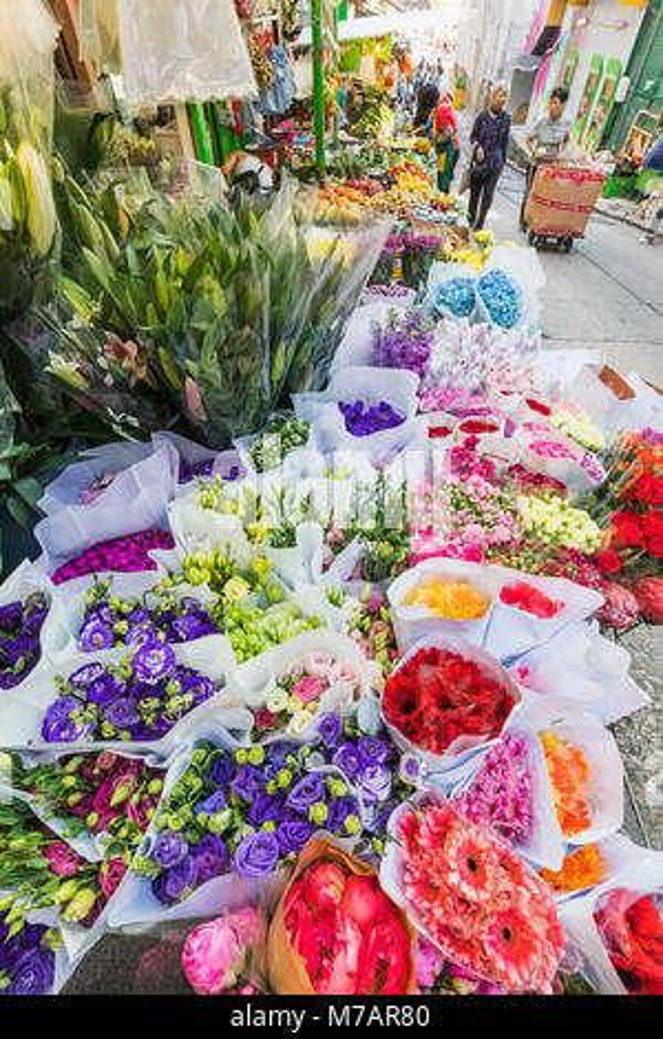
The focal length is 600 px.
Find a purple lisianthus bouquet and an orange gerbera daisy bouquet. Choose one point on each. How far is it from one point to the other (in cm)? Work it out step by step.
Purple lisianthus bouquet: pixel (244, 816), depth ~ 77.5 cm
Orange gerbera daisy bouquet: pixel (474, 898), depth ~ 68.6 cm
Gap across the image ~ 27.9 cm
Depth gap = 77.5 - 68.6 = 8.9 cm
Distance = sqrt(gap across the image**2 + depth gap**2) = sqrt(27.9**2 + 8.9**2) = 29.3 cm
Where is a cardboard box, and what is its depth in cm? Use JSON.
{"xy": [564, 200], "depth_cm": 494.8}
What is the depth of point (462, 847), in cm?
73.2
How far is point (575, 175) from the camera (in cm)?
478.8
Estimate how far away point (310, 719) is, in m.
0.81
